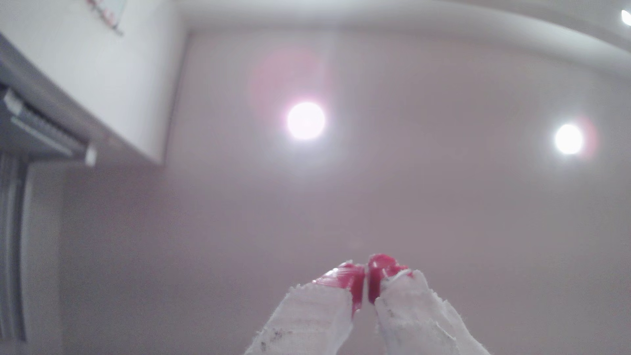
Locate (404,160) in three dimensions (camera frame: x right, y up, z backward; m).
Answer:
(0.186, 0.064, -1.024)

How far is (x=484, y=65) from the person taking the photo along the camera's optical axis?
3.523 ft

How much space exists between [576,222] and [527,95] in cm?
40.8

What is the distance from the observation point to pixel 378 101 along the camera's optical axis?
1058 mm

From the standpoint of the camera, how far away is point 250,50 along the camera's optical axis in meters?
1.101

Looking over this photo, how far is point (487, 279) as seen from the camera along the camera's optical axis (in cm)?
95.8

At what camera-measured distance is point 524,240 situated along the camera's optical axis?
0.974 meters

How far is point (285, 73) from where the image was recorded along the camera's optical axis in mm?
1081

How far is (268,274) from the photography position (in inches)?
38.54

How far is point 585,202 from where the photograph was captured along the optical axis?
3.241ft

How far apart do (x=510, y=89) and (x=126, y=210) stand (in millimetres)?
1165

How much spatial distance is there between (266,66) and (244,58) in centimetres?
7.6

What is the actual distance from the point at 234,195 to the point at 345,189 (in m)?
0.284

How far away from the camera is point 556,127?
103.3 cm

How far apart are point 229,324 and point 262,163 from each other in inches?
16.80

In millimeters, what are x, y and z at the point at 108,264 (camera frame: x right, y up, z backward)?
(-648, -228, -991)

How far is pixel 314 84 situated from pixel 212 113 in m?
0.289

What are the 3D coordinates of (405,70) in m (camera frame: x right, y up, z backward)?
(0.206, 0.322, -1.075)
